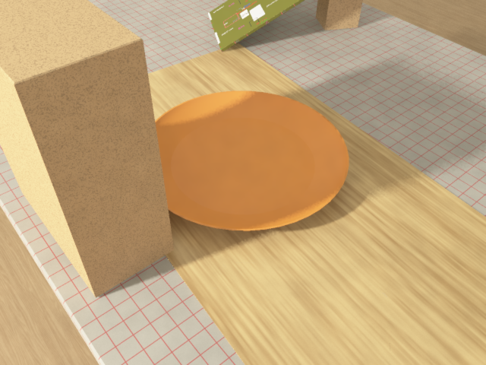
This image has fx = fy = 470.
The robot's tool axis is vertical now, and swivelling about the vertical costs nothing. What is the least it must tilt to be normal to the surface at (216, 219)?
approx. 25 deg

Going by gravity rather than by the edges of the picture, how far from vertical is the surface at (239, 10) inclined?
approx. 60 deg

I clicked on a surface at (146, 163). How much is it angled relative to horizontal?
approx. 90 deg

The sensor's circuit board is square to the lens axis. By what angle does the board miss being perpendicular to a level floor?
approx. 44 deg

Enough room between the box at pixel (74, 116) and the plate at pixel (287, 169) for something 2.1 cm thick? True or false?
false

